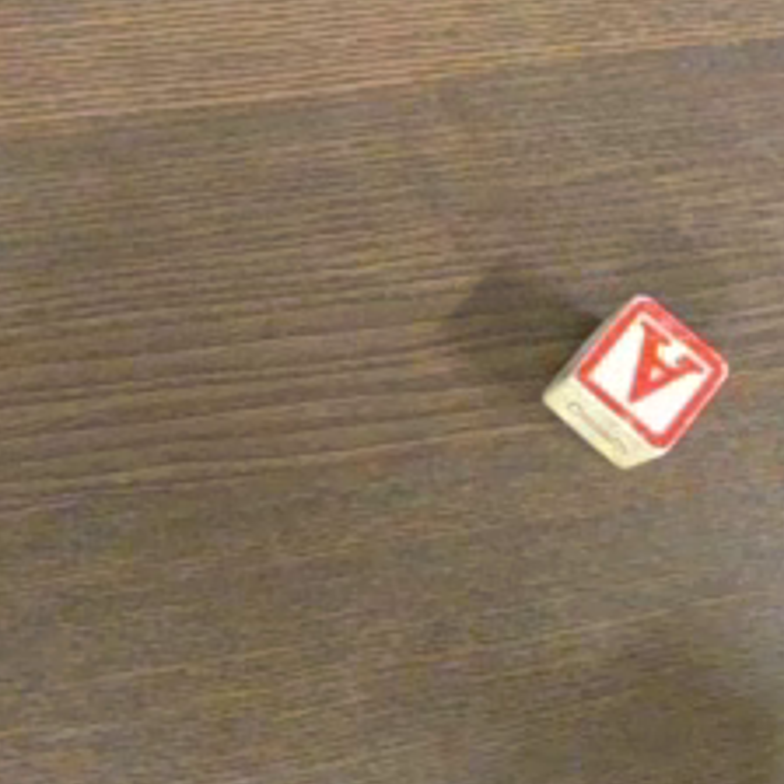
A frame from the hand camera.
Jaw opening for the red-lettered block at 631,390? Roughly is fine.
3 centimetres
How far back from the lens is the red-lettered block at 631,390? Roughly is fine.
28 centimetres
